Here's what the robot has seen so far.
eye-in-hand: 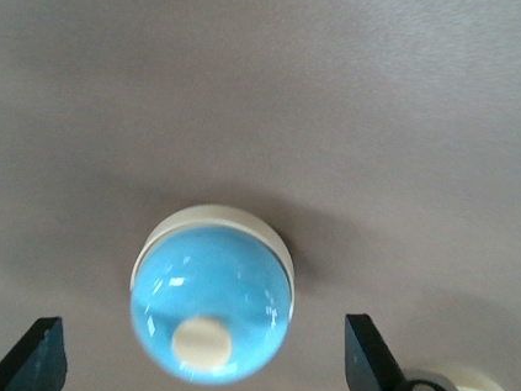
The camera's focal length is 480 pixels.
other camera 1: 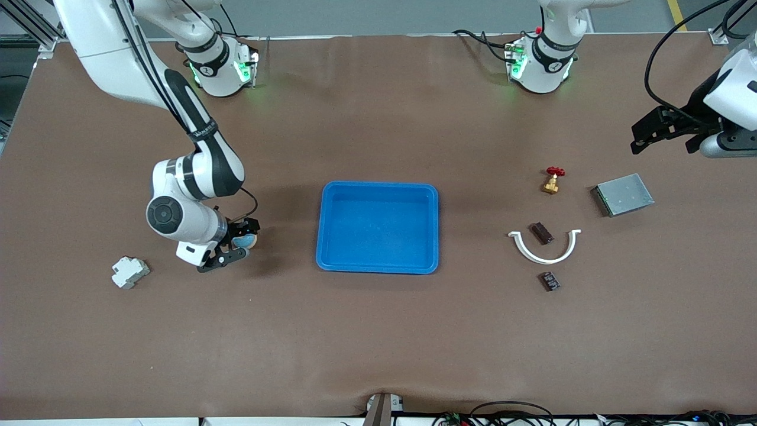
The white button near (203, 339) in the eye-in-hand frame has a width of 0.7 inches.
